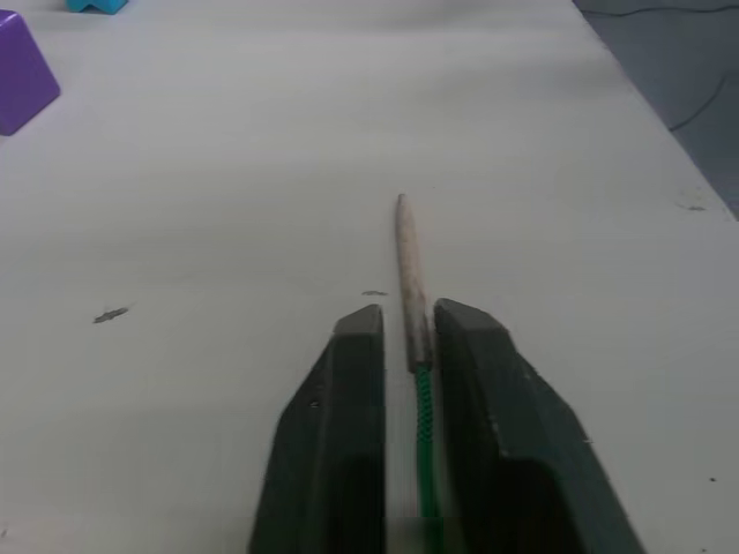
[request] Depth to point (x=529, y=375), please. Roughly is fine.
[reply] That's 7 cm.
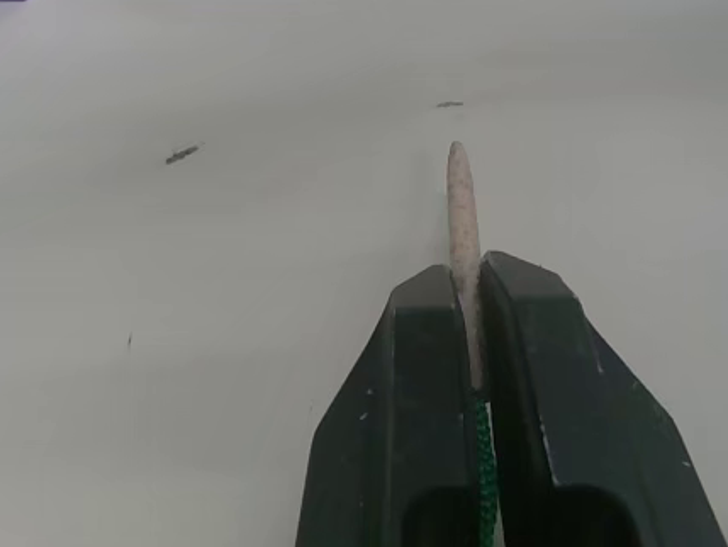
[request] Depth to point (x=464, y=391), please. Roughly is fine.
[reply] That's 7 cm.
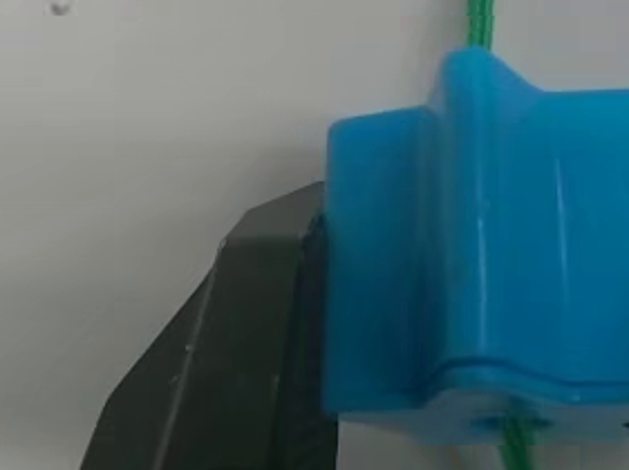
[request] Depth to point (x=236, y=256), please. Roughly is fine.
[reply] That's 8 cm.
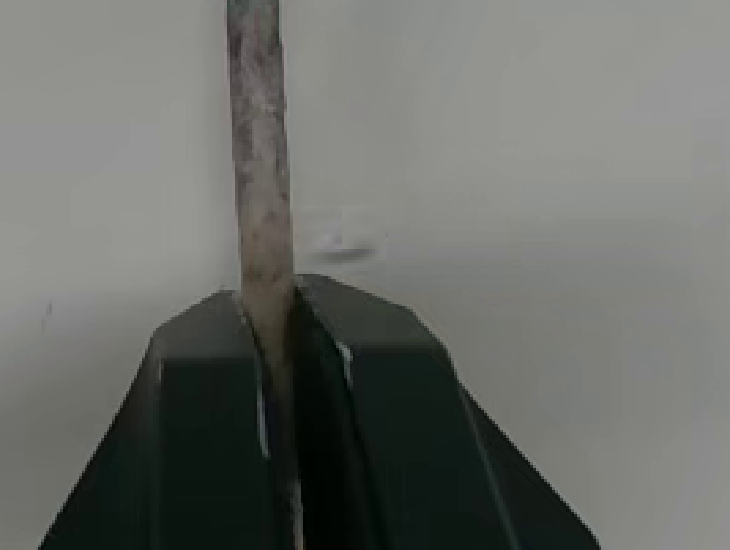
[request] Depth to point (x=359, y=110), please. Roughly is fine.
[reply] That's 11 cm.
